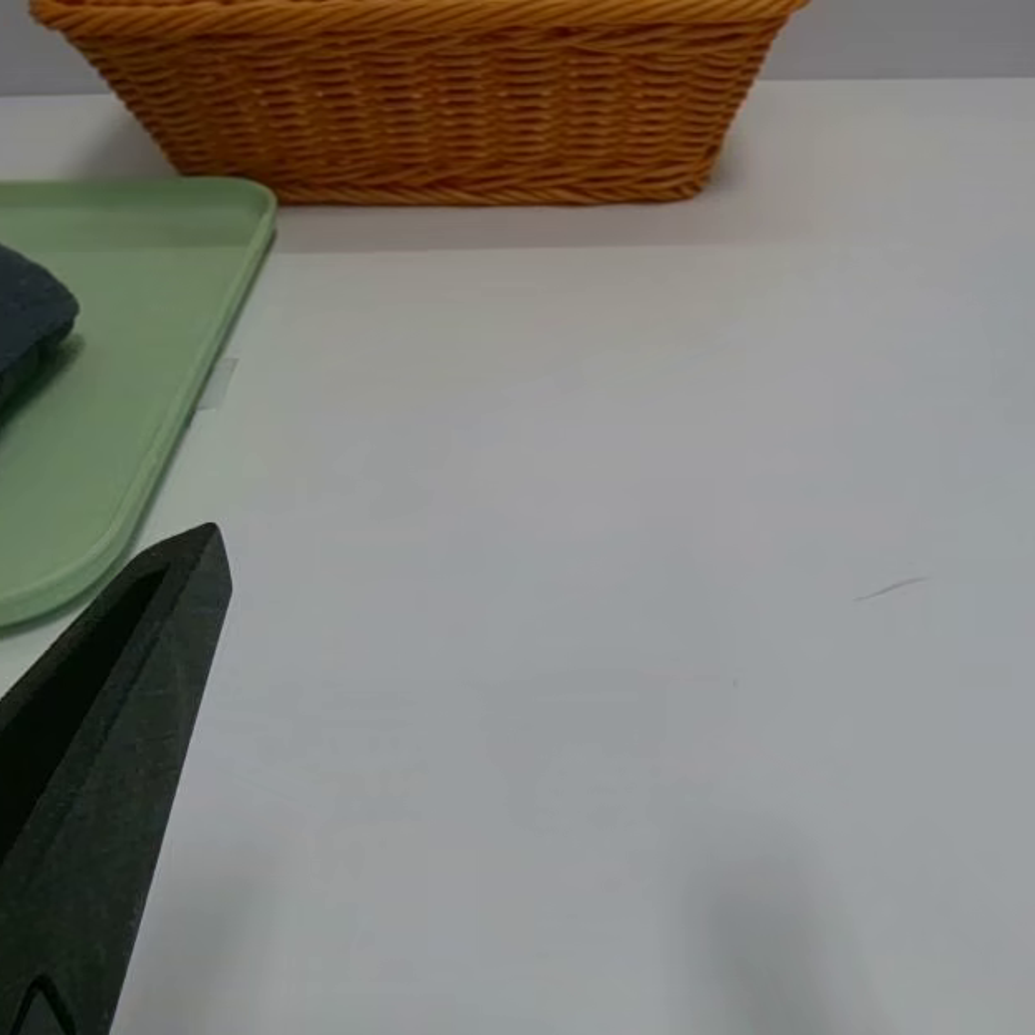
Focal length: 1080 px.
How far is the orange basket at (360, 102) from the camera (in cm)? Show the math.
Real span: about 23.9 cm
Edges: (123, 102), (740, 102)
Apparent span = 740 - 123 = 617 px
Depth = focal length * real span / apparent span = 1080 * 23.9 / 617 = 41.8 cm
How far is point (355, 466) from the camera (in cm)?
31.1
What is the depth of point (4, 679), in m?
0.252
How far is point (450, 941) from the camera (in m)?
0.199
